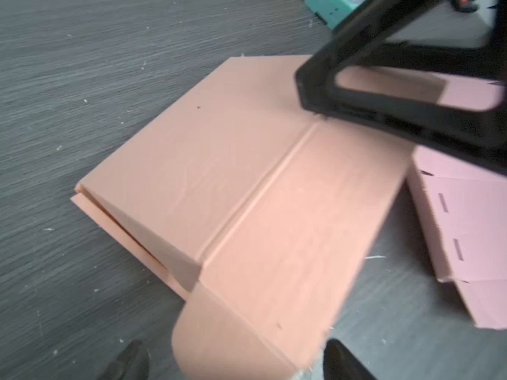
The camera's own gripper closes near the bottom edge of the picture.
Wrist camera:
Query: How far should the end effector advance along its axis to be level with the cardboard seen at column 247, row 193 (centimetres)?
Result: 2.9 cm
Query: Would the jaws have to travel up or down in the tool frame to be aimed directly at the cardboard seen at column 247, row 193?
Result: up
